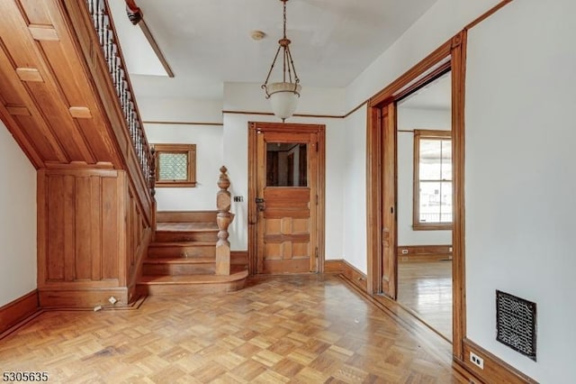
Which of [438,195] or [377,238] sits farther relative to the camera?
[438,195]

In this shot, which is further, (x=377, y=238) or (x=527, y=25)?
(x=377, y=238)

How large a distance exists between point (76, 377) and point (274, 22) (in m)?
3.26

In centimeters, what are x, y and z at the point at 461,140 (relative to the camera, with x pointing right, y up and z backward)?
(128, 38, -230)

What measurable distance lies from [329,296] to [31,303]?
3.17 meters

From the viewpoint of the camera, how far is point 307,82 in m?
4.63

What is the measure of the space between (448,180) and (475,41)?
4442 millimetres

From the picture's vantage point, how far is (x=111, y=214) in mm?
3414

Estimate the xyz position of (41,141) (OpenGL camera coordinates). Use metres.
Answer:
(-2.36, 0.48, -2.99)

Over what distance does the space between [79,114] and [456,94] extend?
3.09 m

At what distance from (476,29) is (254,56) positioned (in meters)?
2.38

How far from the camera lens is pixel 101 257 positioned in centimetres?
340

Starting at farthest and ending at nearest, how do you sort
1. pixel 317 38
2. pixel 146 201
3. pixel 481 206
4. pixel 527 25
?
pixel 146 201 → pixel 317 38 → pixel 481 206 → pixel 527 25

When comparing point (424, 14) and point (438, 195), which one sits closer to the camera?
point (424, 14)

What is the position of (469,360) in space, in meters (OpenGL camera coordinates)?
(1.27, -1.18, -2.19)

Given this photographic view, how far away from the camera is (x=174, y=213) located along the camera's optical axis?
18.9ft

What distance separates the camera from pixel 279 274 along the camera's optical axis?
15.5 feet

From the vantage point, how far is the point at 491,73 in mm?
2031

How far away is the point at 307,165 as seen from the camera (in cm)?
488

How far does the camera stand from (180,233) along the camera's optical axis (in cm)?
451

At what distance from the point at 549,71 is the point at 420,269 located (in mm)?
4000

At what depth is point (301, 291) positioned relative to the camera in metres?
3.93

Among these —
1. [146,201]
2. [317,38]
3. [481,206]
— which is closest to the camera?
[481,206]
